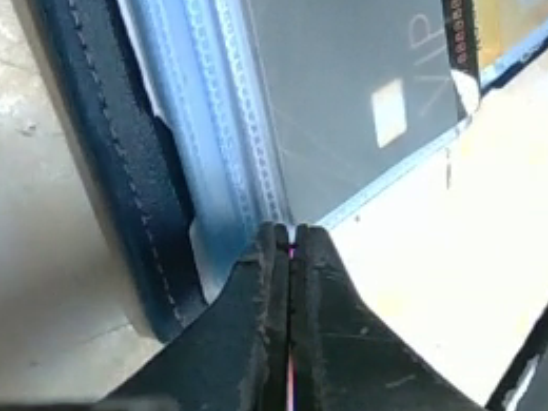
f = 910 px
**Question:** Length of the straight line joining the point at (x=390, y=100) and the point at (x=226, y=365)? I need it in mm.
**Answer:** Somewhere around 84 mm.

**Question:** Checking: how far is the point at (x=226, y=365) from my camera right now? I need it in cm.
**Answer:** I'd say 9.0 cm.

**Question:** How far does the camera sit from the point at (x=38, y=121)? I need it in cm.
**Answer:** Somewhere near 12.6 cm.

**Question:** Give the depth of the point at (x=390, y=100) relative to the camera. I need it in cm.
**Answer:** The point at (x=390, y=100) sits about 16.3 cm away.

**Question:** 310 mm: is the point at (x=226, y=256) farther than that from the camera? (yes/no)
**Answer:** No.

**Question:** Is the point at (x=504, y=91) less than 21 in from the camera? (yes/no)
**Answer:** Yes.

